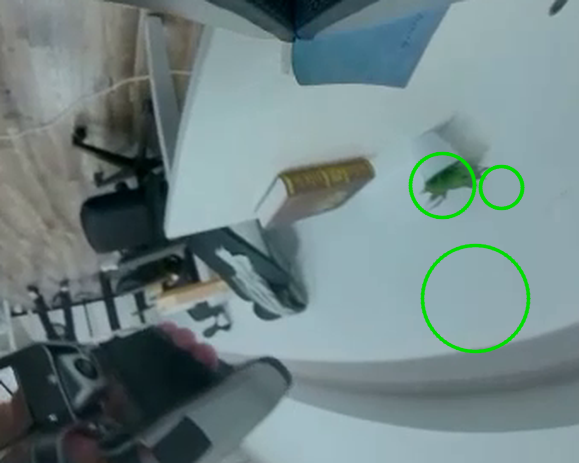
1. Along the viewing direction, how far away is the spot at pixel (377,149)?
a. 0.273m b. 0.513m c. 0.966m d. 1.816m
b
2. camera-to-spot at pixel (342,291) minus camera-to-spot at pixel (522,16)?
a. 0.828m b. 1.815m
a
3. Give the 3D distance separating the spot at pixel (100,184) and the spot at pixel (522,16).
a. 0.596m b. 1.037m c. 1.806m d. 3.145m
c
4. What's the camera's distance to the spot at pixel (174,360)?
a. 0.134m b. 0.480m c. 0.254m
a
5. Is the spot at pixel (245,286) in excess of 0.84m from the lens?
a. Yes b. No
a
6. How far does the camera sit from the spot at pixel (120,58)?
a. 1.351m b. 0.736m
b
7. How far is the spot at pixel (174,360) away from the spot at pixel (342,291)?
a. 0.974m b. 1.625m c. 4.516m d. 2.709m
a
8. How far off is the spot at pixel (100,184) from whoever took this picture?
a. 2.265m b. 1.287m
b
